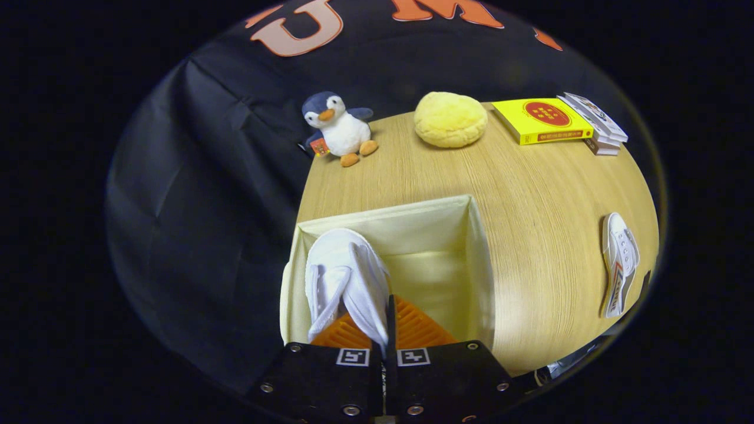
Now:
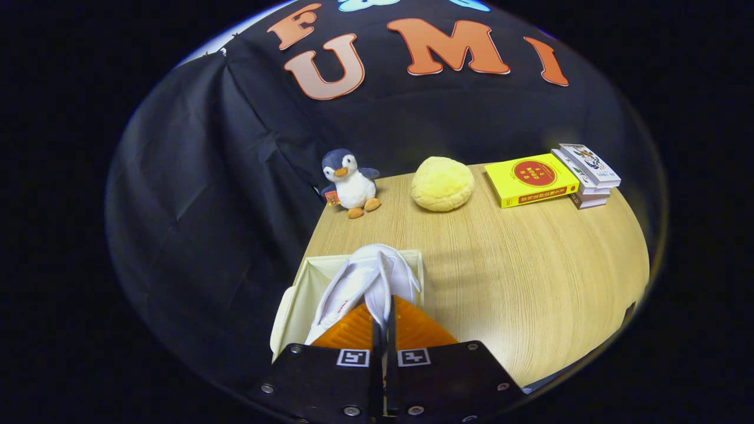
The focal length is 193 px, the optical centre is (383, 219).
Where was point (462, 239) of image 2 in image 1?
[484, 180]
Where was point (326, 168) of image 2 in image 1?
[308, 114]
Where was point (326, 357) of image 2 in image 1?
on the gripper
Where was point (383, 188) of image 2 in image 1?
[379, 130]
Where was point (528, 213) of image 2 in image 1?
[549, 152]
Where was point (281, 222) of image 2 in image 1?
[268, 189]
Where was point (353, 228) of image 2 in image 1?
[350, 177]
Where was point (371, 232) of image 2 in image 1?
[373, 179]
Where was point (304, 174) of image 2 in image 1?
[284, 132]
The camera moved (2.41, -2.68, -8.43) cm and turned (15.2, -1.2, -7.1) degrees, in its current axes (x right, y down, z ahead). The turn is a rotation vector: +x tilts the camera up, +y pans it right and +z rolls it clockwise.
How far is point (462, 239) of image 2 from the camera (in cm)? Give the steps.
In image 1: (484, 180)
Lens distortion: too large to triangulate
Depth by eye ≈ 41.3 cm
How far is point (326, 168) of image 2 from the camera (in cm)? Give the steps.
In image 1: (308, 114)
Lens distortion: too large to triangulate
Depth by eye ≈ 46.5 cm
